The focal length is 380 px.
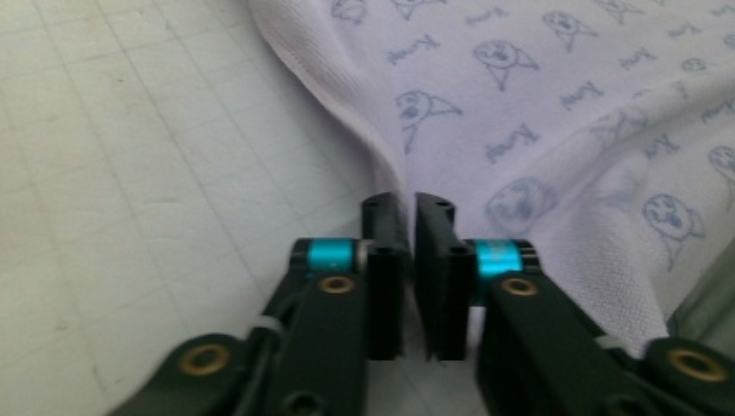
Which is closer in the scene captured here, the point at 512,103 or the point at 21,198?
the point at 21,198

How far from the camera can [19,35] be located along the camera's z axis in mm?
136

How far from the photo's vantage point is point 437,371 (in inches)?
3.88

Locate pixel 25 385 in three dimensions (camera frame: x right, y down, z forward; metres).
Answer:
(-0.077, 0.040, 0.084)

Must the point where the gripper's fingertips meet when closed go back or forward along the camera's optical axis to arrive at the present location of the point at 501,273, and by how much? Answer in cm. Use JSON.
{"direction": "back", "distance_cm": 3.9}

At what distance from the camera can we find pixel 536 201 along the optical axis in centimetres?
12.4

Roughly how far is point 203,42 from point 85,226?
0.283 ft

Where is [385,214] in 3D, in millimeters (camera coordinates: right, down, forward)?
(4, 1, 90)

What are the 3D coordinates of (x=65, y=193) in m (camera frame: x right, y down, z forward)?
(-0.088, -0.004, 0.108)

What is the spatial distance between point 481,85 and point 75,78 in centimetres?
15.3

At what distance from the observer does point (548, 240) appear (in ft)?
0.386

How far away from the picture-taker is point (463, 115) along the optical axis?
146 mm

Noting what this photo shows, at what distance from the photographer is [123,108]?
0.417 feet

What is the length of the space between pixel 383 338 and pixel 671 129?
0.178m

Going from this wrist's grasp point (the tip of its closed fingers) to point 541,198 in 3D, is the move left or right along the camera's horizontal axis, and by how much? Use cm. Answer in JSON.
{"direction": "right", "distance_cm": 4.9}

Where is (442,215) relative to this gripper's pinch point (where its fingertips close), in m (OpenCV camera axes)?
(0.008, -0.006, -0.025)

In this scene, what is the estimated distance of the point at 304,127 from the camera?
5.33 inches

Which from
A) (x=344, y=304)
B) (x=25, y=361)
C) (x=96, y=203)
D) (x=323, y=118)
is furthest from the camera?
(x=323, y=118)

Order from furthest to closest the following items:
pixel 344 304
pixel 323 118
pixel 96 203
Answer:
1. pixel 323 118
2. pixel 96 203
3. pixel 344 304

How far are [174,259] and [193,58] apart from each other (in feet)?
0.276

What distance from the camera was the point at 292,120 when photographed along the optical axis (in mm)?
137

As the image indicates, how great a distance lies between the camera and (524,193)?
0.123 m

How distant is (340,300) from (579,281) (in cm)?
7.6

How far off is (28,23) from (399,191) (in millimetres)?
154

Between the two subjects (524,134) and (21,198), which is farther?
(524,134)

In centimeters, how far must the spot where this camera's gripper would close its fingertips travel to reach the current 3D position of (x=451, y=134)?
4.7
